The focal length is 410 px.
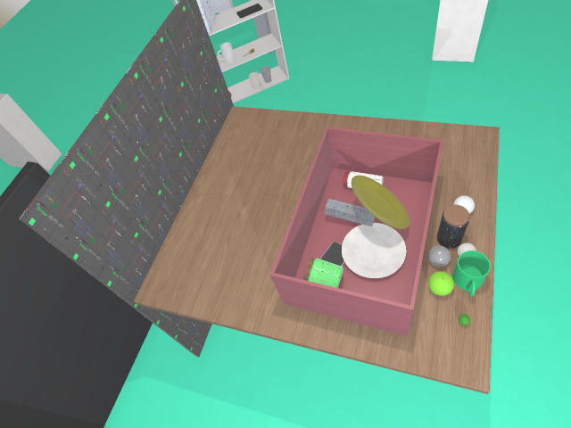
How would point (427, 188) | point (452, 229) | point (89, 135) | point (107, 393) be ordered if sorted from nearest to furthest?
point (89, 135) → point (452, 229) → point (427, 188) → point (107, 393)

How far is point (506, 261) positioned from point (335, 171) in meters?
1.060

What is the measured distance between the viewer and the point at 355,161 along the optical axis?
156.5 cm

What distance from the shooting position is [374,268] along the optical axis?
1.364m

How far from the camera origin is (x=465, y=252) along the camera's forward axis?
4.108ft

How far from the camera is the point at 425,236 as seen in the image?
116.6 centimetres

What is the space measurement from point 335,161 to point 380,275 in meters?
0.501

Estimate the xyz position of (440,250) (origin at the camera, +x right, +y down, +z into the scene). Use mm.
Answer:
(490, 114, 1300)

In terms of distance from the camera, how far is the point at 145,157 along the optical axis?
1.407m

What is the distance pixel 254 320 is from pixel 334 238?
396 mm

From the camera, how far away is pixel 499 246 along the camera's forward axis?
2.081 meters

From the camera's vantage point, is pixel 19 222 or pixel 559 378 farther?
pixel 559 378

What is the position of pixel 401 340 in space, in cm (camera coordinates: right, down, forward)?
(34.6, 37.9, 123.3)

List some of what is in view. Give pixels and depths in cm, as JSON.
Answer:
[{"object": "jar", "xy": [323, 273], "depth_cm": 128.9}, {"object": "ball", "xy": [439, 256], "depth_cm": 129.4}, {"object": "plate", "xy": [380, 201], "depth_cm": 141.8}, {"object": "box", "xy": [349, 212], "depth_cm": 143.0}]

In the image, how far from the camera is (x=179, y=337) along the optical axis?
71.45 inches

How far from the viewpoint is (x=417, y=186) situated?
152.4 centimetres

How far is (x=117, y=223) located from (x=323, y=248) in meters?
0.692

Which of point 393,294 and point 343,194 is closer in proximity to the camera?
point 393,294
